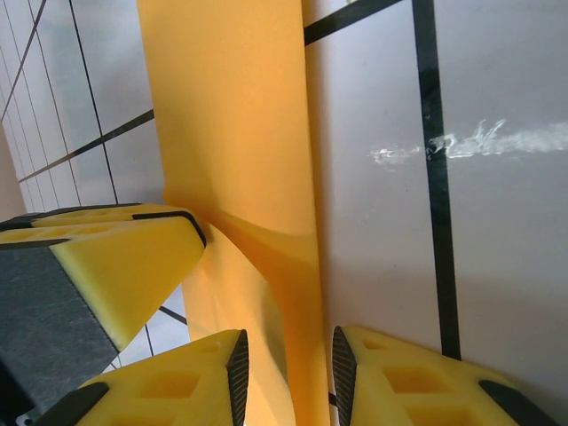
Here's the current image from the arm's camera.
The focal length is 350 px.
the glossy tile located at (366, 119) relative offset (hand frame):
16 mm right, then 57 mm up, then 9 mm forward
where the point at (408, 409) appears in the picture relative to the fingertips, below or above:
below
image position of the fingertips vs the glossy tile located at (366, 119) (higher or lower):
lower
